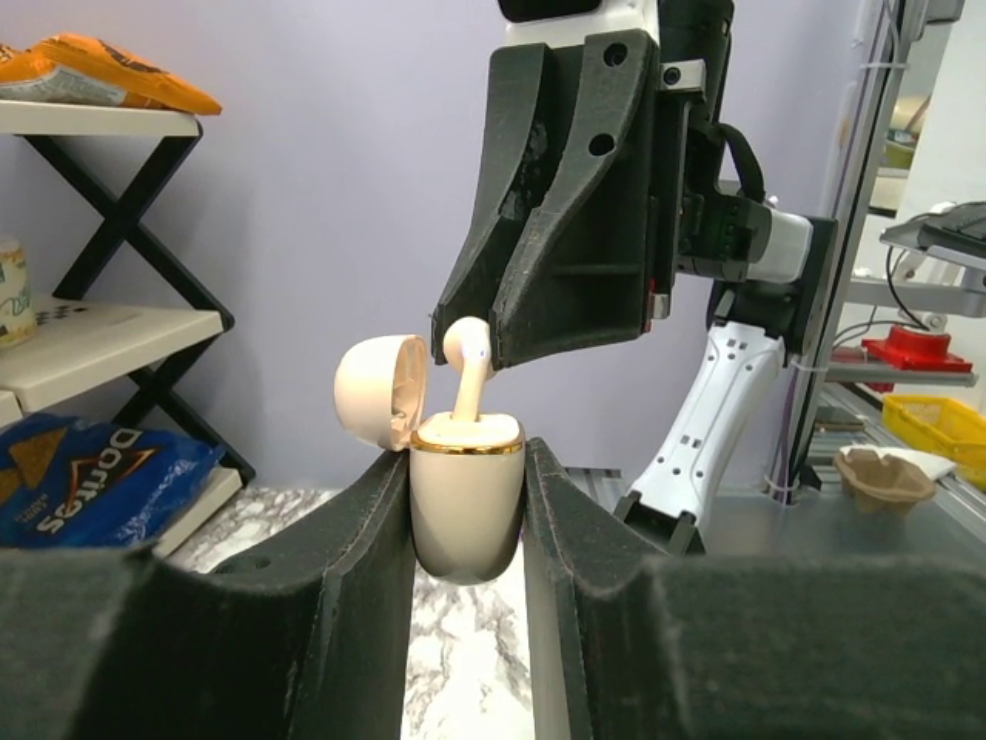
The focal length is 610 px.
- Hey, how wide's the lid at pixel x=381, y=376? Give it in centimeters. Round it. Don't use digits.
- Two centimetres.
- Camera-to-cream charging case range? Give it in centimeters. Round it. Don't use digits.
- Twelve centimetres.
